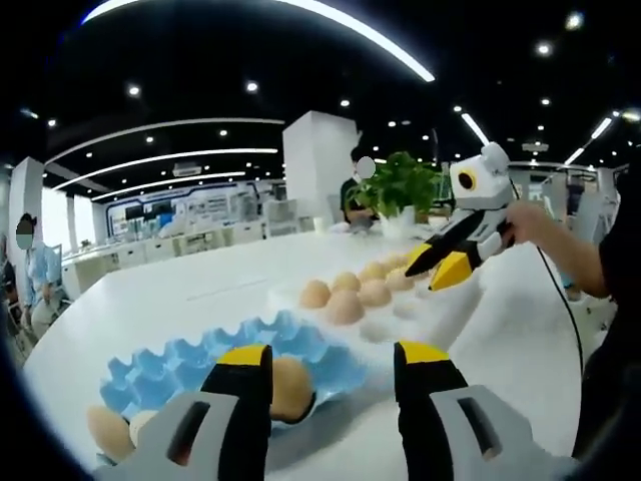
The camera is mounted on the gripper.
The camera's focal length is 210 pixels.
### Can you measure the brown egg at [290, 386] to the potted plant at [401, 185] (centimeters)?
70.3

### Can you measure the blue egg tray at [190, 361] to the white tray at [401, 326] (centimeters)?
21.1

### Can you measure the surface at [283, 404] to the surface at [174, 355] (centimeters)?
13.7

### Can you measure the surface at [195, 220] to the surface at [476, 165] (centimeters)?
336.1

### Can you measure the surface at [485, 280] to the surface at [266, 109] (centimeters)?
408.8

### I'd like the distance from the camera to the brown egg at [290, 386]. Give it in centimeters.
11.1

